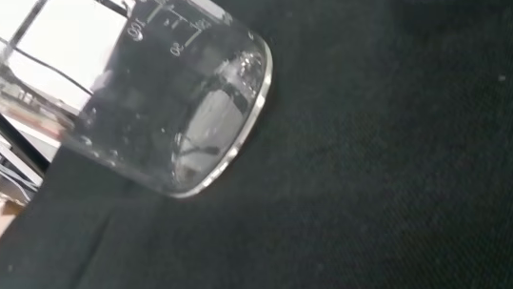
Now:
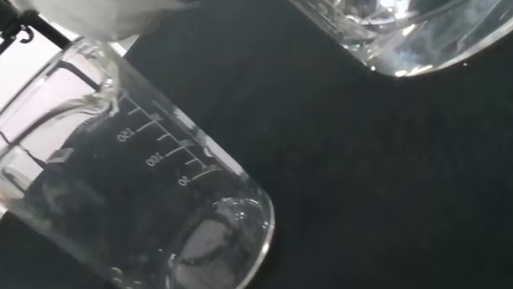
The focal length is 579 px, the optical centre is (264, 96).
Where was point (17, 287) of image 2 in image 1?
[64, 205]
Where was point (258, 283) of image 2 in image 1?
[254, 138]
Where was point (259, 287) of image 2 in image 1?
[255, 141]
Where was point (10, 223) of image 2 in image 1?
[65, 151]
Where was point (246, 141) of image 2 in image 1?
[251, 4]
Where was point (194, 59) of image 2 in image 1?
out of view
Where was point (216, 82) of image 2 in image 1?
out of view
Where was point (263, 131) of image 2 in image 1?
out of view
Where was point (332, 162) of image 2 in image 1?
out of view
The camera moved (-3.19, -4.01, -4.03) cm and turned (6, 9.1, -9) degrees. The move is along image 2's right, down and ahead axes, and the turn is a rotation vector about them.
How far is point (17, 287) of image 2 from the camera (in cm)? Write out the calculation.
Same point in image 1: (64, 205)
Lens distortion: small
With the camera's turn undone = (64, 205) rotated by (-6, -9.1, 9) degrees = (-74, 236)
Parallax in x = -74 - 17 = -91 px
Pixels from centre = -74 - 264 = -338 px
Depth = (focal length × move right - pixels from centre × move ahead) / parallax = (579 × (-3.19) - (-338) × (-4.03)) / (-91) = (-1847.01 - 1362.14) / (-91) = -3209.15 / (-91) = 35.3 cm
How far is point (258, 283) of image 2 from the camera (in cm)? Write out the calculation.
Same point in image 1: (254, 138)
Lens distortion: small
With the camera's turn undone = (254, 138) rotated by (-6, -9.1, 9) degrees = (149, 191)
Parallax in x = 149 - 258 = -109 px
Pixels from centre = 149 - 264 = -115 px
Depth = (focal length × move right - pixels from centre × move ahead) / parallax = (579 × (-3.19) - (-115) × (-4.03)) / (-109) = (-1847.01 - 463.45) / (-109) = -2310.46 / (-109) = 21.2 cm
